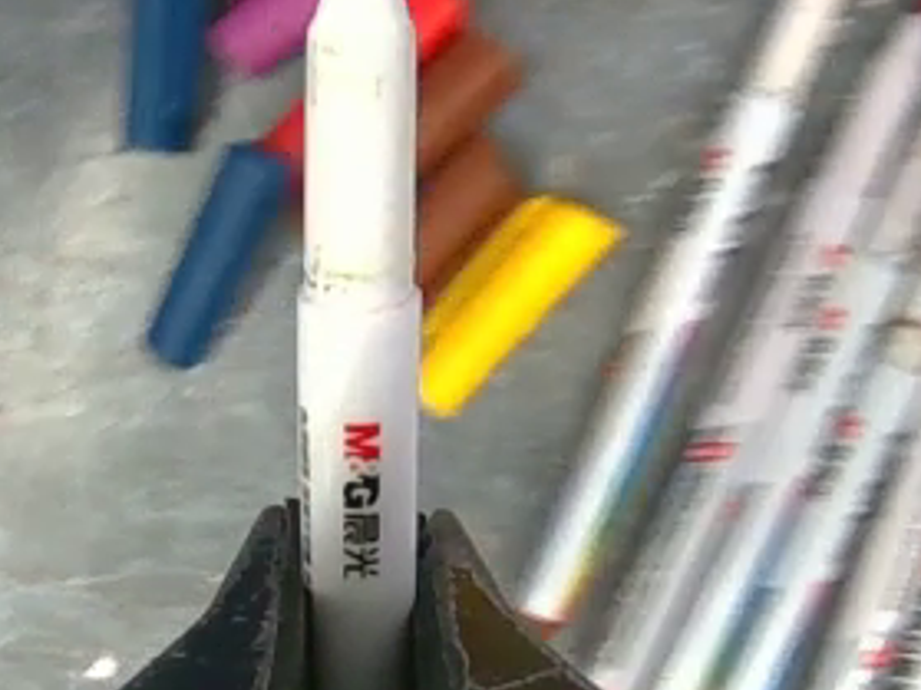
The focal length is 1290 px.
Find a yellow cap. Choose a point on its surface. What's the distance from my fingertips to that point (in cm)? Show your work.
Where the fingertips would meet: pixel (366, 552), depth ≈ 14.9 cm
Yellow cap: pixel (549, 245), depth ≈ 20.7 cm
Forward = object depth − fingertip depth = 20.7 − 14.9 = 5.8 cm
Right of the fingertips ≈ 2.9 cm
Down from the fingertips ≈ -4.3 cm
Straight-line distance = √(forward² + right² + down²) = √(5.8² + 2.9² + (-4.3)²) = 7.8 cm
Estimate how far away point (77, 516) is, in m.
0.232
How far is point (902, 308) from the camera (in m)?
0.207
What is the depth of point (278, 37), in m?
0.205
